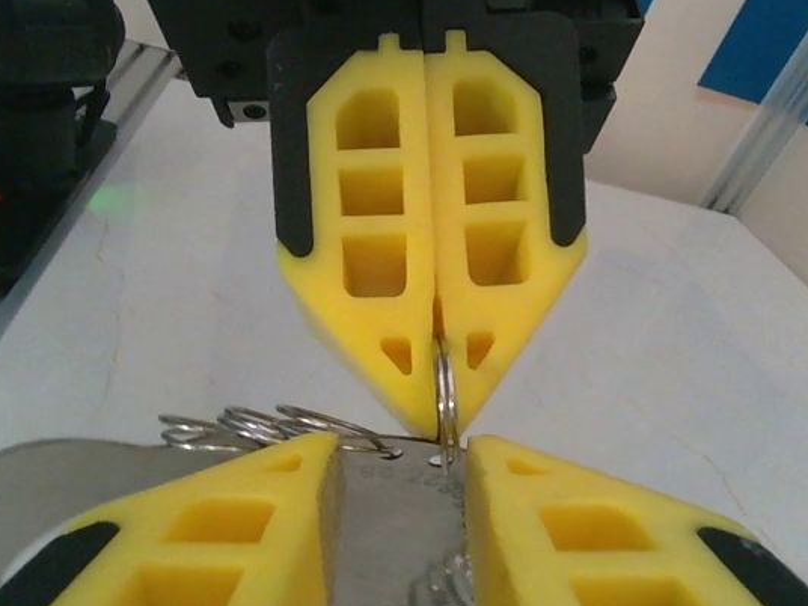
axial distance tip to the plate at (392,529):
10.7 cm.
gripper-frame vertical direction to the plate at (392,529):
Down.
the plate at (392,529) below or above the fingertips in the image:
Below.
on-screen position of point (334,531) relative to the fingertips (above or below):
Below.
